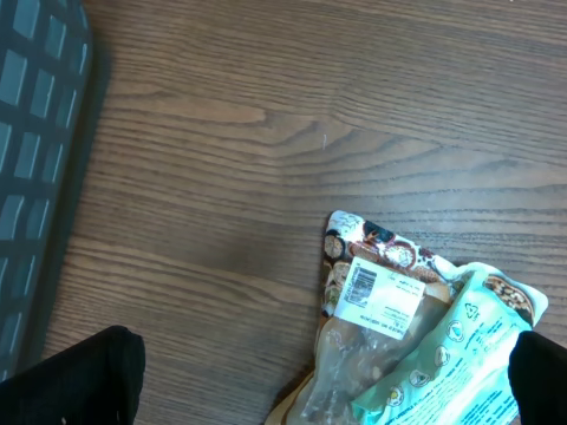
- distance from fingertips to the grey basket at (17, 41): 21.5 centimetres
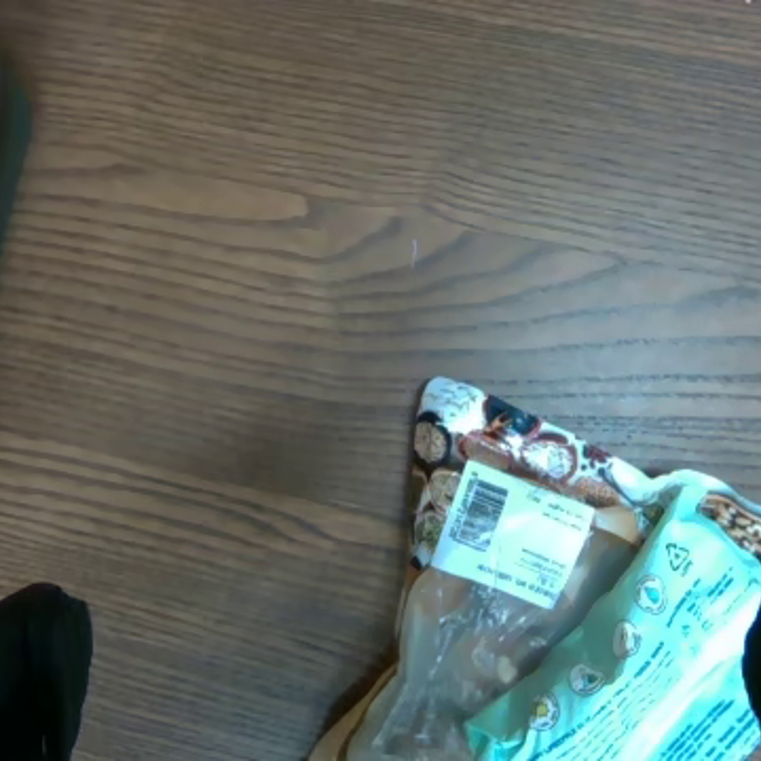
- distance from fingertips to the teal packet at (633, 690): 15.9 centimetres
